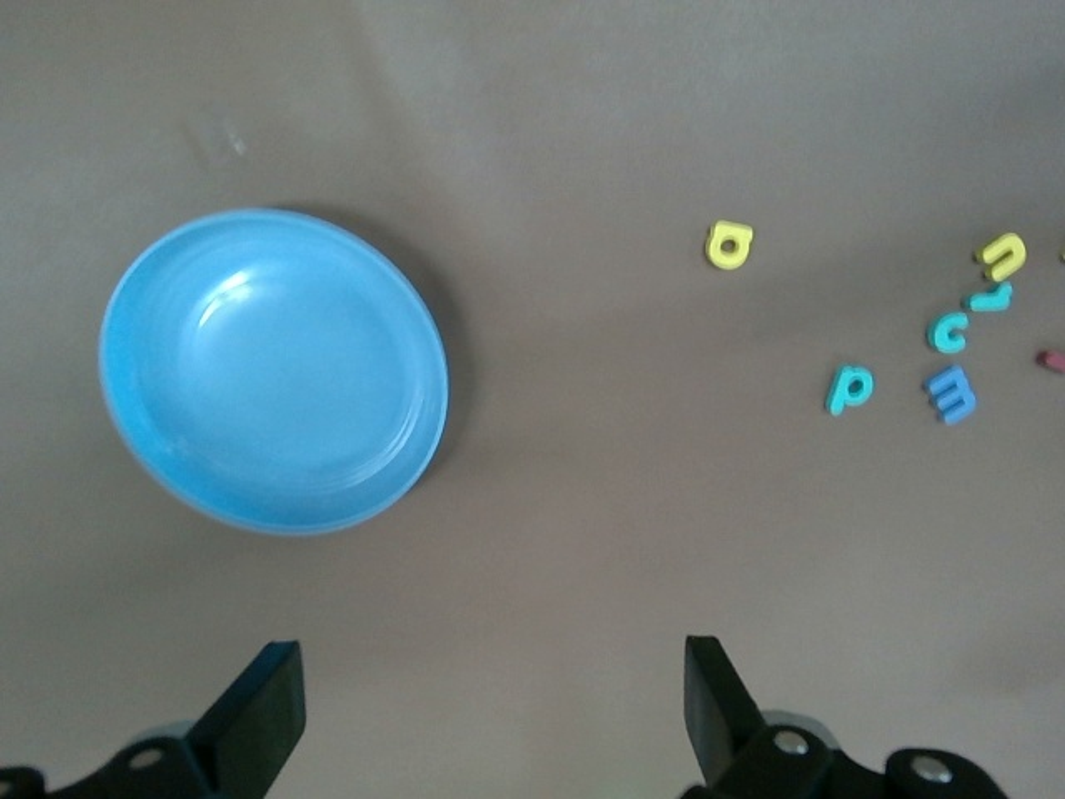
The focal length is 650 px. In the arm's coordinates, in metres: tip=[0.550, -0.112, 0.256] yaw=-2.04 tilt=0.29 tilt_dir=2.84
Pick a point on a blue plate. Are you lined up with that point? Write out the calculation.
Blue plate: at (275, 370)
Where the gripper would land: (498, 355)
Gap right in the picture ≈ -0.136 m
Gap up in the picture ≈ -0.003 m
Picture right, in the arm's axes = (cos(yaw), sin(yaw)) = (cos(-2.04), sin(-2.04)) = (-0.452, -0.892)
Picture up, in the arm's axes = (-sin(yaw), cos(yaw)) = (0.892, -0.452)
Move = gap right × picture right + gap up × picture up = -0.136 × (-0.452, -0.892) + (-0.003) × (0.892, -0.452) = (0.059, 0.123) m
New position = tip + move = (0.550, -0.112) + (0.059, 0.123) = (0.609, 0.011) m
Length of the move = √(0.059² + 0.123²) = 0.136 m
Lined up (within 0.02 m)? 0.136 ≥ 0.02, so no
